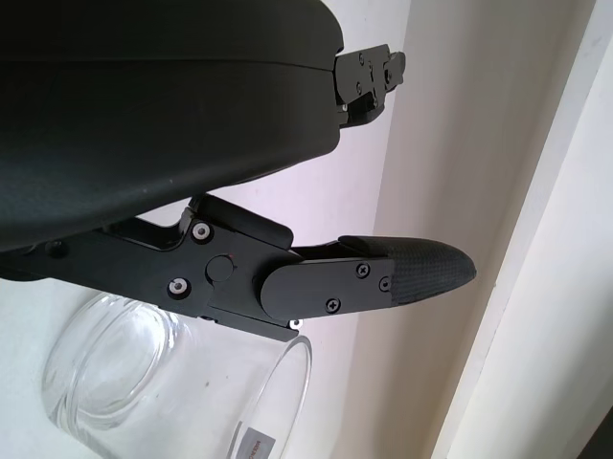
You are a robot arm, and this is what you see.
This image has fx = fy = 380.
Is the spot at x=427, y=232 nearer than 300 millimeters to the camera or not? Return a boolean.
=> False
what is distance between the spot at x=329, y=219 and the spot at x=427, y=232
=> The actual distance between the spot at x=329, y=219 and the spot at x=427, y=232 is close to 176 millimeters.
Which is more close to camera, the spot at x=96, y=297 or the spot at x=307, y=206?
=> Of the spot at x=96, y=297 and the spot at x=307, y=206, the one in front from the camera's view is the spot at x=96, y=297.
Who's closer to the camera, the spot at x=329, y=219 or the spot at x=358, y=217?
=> Of the spot at x=358, y=217 and the spot at x=329, y=219, the one nearer the lens is the spot at x=329, y=219.
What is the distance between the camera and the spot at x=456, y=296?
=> Measured from the camera, the spot at x=456, y=296 is 540 millimeters away.
